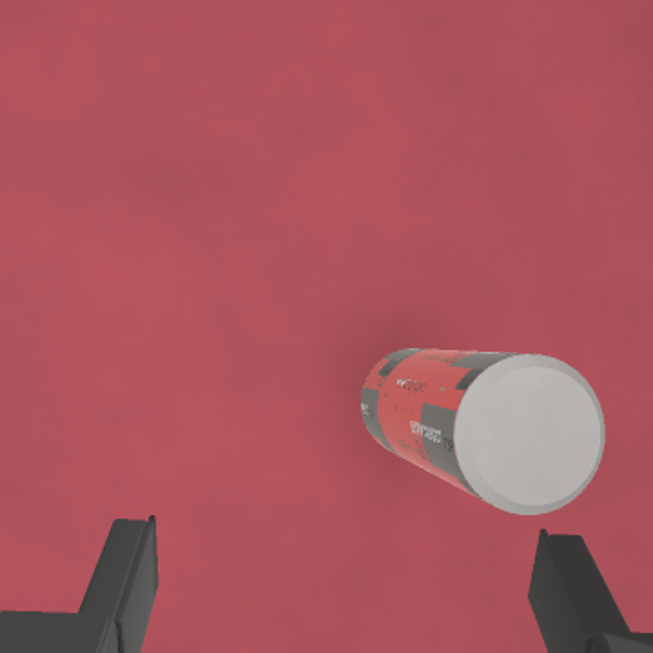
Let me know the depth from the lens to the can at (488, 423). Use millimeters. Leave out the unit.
242
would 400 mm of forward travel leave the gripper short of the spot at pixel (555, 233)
no
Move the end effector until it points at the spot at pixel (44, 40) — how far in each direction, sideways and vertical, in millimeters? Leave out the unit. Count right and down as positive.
(-131, -84)
